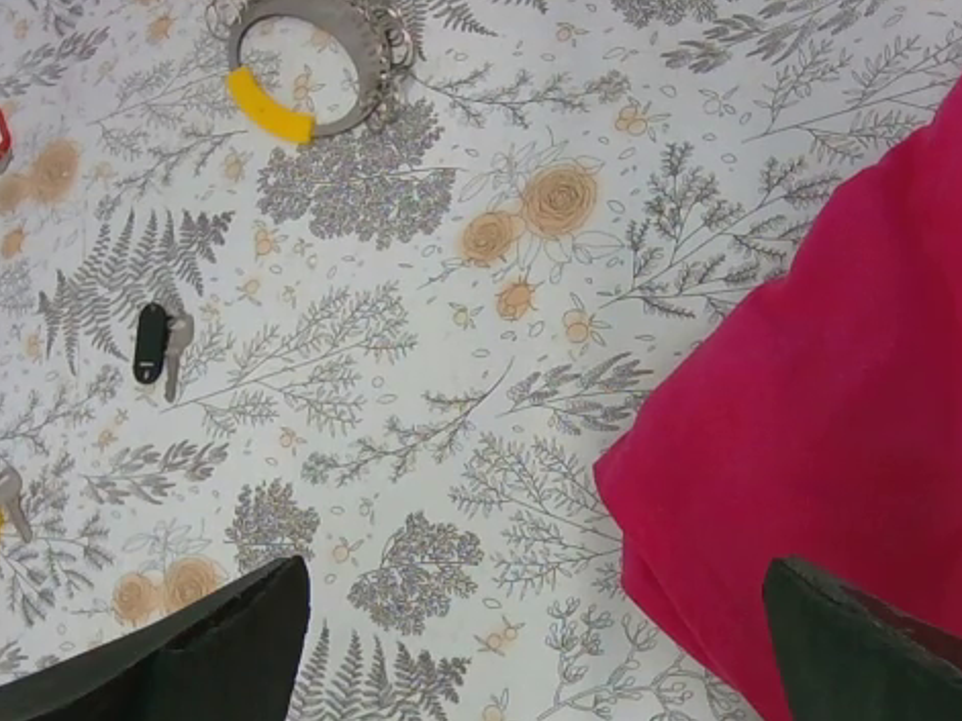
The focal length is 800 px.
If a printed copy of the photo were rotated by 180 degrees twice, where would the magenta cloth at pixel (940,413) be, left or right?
right

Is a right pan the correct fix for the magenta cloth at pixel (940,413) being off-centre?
yes

